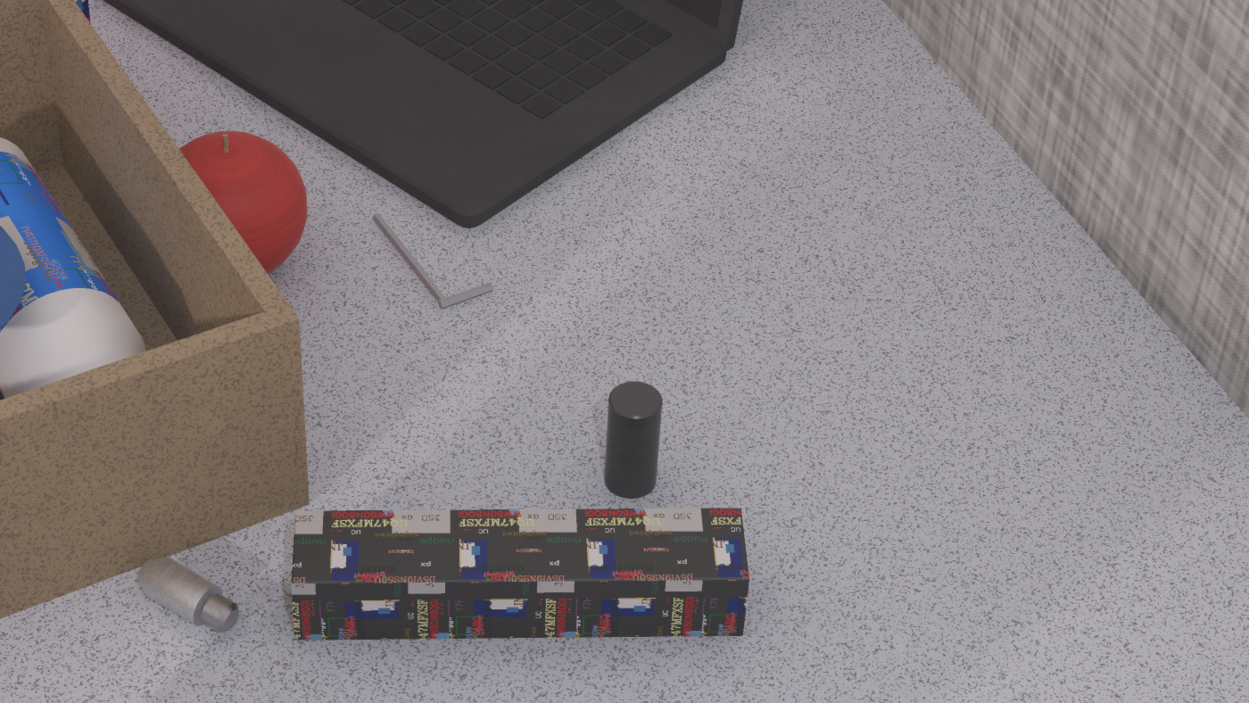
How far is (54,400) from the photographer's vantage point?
3.667 feet

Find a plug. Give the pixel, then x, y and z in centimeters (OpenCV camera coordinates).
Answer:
[187, 593], at (-19.7, 10.9, 117.5)

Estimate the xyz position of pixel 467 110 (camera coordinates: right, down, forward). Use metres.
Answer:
(-0.088, -0.134, 1.452)

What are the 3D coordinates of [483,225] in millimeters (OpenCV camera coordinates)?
(-76, -68, 1400)

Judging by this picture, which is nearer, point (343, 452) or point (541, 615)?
point (541, 615)

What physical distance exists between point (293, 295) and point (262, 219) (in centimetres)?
5.5

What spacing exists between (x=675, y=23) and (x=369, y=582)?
0.489m

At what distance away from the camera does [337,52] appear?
1486 mm

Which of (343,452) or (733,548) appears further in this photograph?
(343,452)

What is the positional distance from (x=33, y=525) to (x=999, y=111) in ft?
1.991

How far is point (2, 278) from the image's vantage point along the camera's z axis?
4.015ft

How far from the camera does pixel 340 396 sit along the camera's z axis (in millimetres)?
1299

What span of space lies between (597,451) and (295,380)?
0.169 meters

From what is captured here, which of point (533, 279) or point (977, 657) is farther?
point (533, 279)

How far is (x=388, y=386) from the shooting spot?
1.305 m

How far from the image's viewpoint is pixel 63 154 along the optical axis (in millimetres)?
1406

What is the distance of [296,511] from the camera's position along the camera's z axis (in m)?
1.186

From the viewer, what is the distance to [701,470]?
4.175ft

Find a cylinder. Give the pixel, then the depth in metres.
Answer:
(632, 439), 1.228 metres
